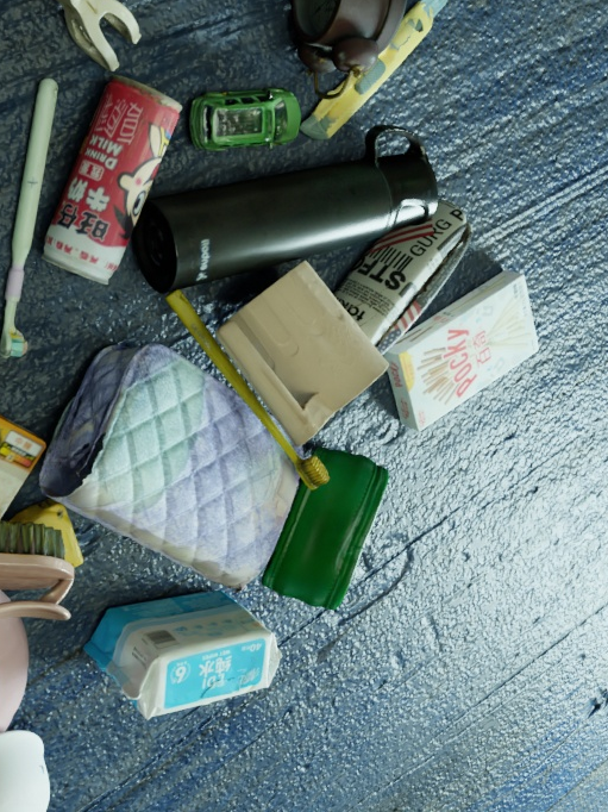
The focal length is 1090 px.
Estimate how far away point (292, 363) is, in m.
0.779
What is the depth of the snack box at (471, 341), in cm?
99.5
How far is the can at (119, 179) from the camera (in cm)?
74.6
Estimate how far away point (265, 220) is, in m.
0.788
